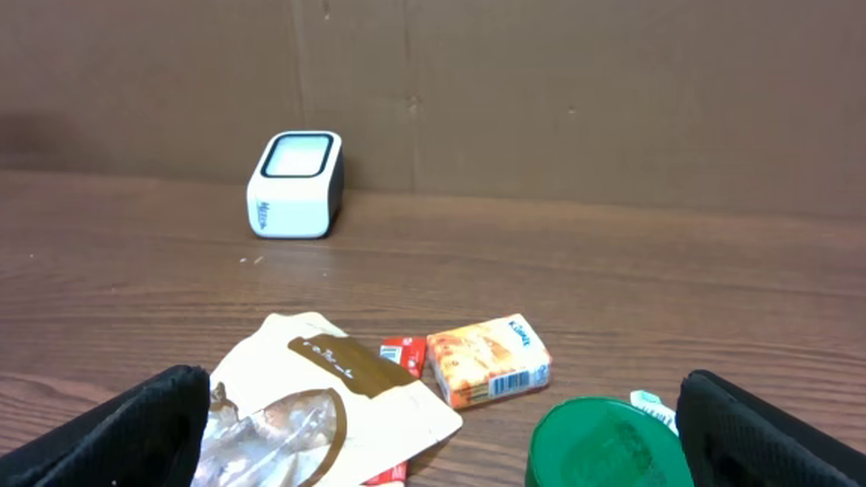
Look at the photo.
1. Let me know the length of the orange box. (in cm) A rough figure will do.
Tip to tip, the orange box measures about 8 centimetres.
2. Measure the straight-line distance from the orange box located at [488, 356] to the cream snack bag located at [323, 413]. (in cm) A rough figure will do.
From the orange box located at [488, 356] to the cream snack bag located at [323, 413] it is 11 centimetres.
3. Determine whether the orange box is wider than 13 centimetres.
nope
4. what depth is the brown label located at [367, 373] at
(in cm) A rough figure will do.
The estimated depth of the brown label located at [367, 373] from the camera is 32 centimetres.
